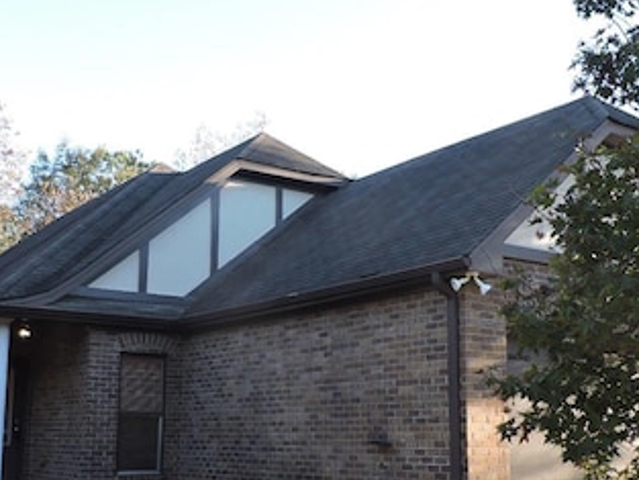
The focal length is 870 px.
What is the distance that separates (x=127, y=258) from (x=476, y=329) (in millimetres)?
6774

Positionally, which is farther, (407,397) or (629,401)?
(407,397)

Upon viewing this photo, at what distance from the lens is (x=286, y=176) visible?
53.3ft

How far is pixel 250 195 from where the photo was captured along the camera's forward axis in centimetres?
1593

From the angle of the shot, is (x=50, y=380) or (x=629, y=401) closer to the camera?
(x=629, y=401)

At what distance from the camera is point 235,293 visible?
1352 centimetres

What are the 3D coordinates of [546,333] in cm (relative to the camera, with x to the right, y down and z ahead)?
(115, 48, 439)

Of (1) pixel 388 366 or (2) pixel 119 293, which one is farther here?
(2) pixel 119 293

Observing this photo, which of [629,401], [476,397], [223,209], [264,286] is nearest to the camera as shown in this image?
[629,401]

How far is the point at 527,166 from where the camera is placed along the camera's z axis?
11652 millimetres

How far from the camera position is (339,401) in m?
10.8

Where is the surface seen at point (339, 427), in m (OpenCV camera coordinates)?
(0.26, 2.34, 10.75)

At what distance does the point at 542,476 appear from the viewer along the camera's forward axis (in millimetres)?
10265

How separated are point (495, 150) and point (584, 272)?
31.5ft

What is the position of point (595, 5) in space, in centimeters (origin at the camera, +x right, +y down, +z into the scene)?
(154, -131, 491)

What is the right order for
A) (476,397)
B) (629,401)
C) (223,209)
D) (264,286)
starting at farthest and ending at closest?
(223,209)
(264,286)
(476,397)
(629,401)

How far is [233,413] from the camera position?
41.6 ft

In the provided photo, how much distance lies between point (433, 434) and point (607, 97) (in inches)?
216

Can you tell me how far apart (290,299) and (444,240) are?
231cm

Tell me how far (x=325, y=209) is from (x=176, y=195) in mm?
2753

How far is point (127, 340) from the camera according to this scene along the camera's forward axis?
44.2ft

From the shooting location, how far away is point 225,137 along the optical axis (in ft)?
123

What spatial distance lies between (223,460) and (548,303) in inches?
354
